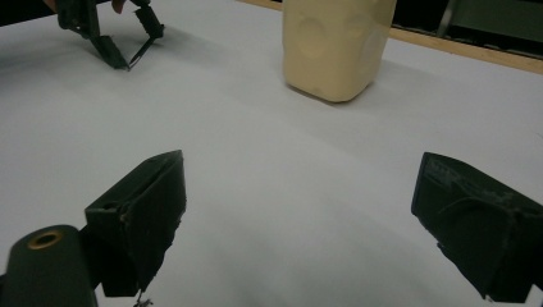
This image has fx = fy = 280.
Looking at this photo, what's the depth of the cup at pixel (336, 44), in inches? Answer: 9.0 in.
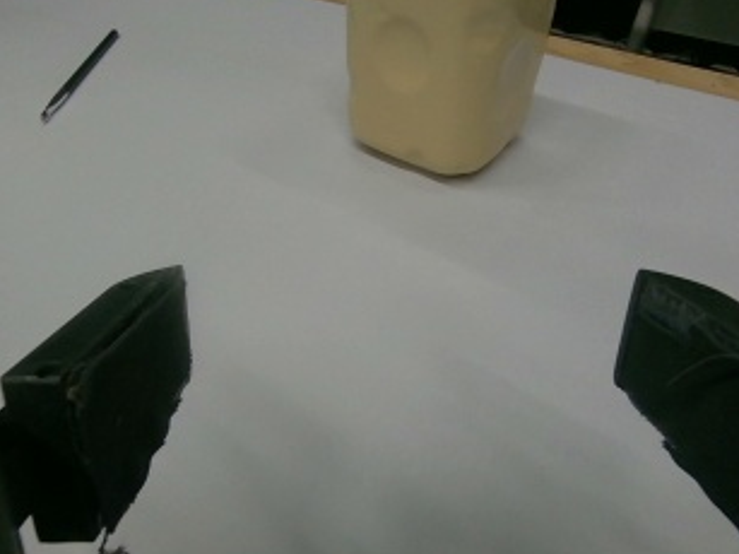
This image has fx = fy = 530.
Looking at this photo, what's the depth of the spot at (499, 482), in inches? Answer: 6.4 in.
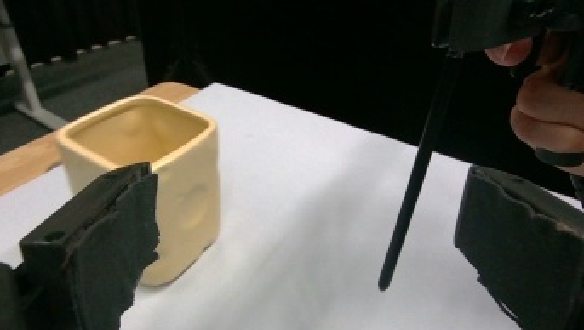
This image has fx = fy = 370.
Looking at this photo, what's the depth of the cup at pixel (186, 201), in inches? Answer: 9.5 in.
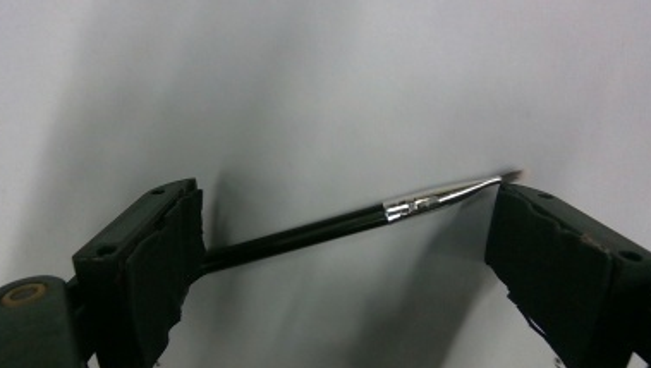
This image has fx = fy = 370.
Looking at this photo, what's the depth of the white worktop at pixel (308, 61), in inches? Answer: 3.9 in.
